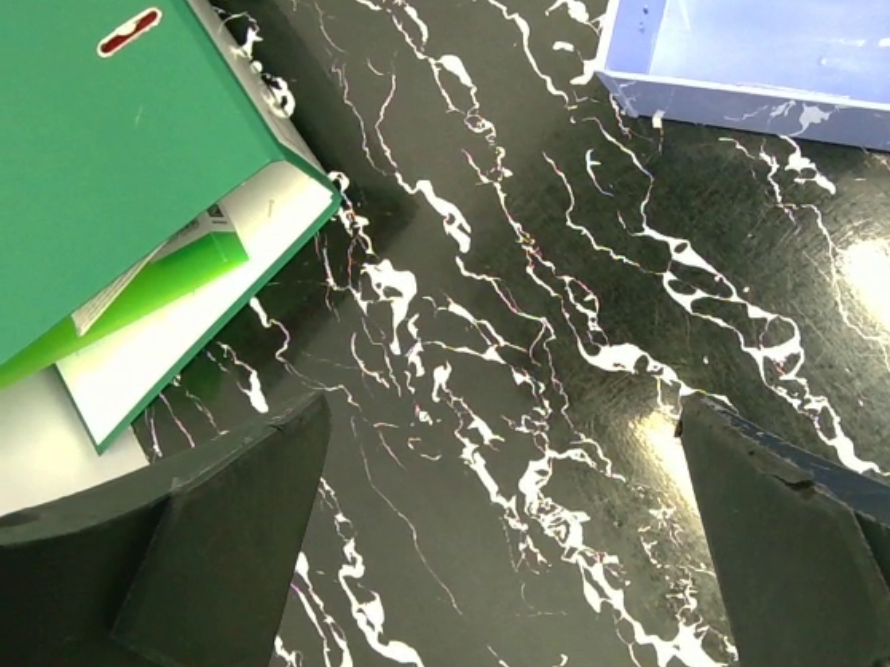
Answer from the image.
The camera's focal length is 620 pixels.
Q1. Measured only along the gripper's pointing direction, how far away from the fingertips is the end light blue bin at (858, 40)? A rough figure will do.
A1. 200 millimeters

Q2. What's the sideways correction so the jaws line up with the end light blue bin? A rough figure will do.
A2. right: 159 millimeters

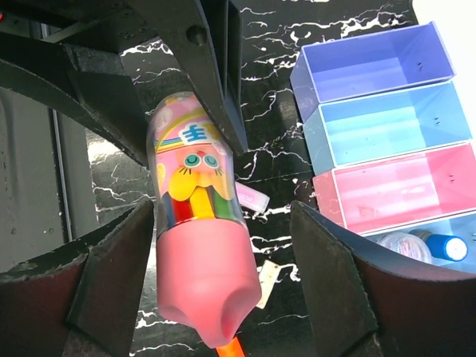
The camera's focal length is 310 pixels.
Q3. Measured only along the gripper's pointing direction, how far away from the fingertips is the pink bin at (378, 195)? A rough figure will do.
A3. 153 millimeters

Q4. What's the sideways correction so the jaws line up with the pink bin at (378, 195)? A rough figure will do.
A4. right: 205 millimeters

